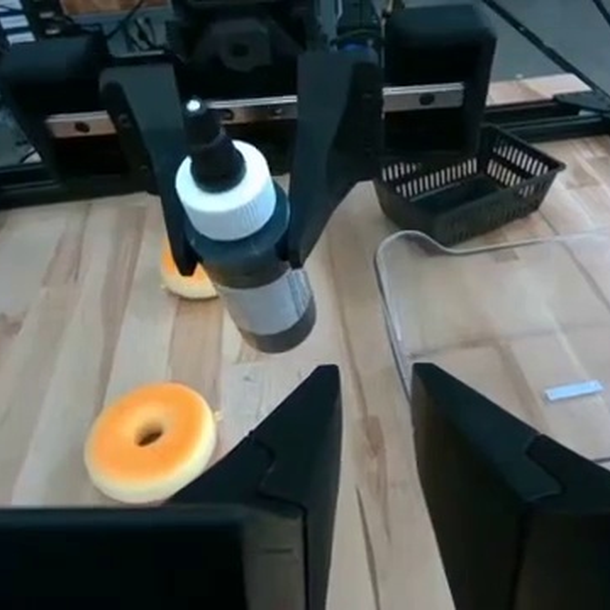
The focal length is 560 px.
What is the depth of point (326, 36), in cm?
22.8
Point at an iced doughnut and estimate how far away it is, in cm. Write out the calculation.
Pixel: (151, 443)
Edges: (94, 484), (205, 404)
Size in the image = sqrt((205 - 94)**2 + (484 - 404)**2) = 137 px
Physical size ~ 8.0 cm
Depth = focal length * physical size / size in the image = 560 * 8.0 / 137 = 32.7 cm
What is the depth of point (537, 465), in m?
0.066
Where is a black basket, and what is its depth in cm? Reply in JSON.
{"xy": [463, 212], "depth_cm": 48.3}
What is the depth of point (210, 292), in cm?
47.3
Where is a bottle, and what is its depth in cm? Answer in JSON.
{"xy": [232, 197], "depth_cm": 15.3}
